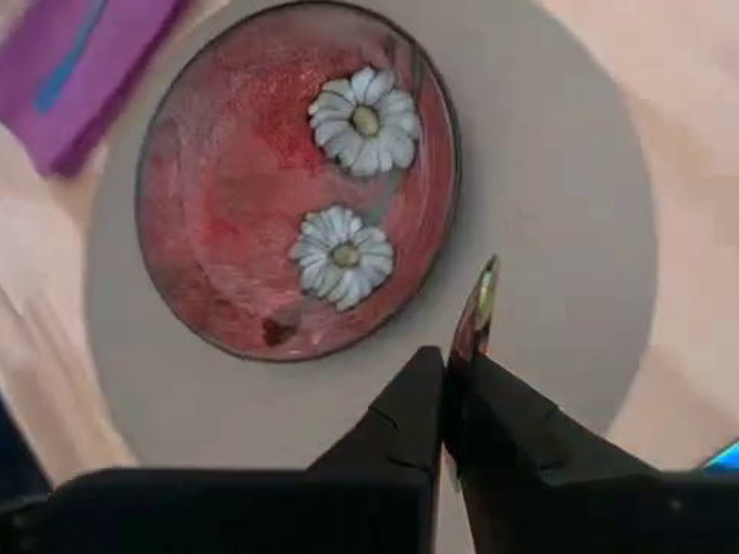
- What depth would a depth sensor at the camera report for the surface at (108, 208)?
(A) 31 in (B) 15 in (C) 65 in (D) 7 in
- B
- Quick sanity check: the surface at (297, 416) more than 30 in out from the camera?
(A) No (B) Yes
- A
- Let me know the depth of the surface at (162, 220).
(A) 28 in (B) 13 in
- B
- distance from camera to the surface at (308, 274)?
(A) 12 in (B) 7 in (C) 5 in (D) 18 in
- A
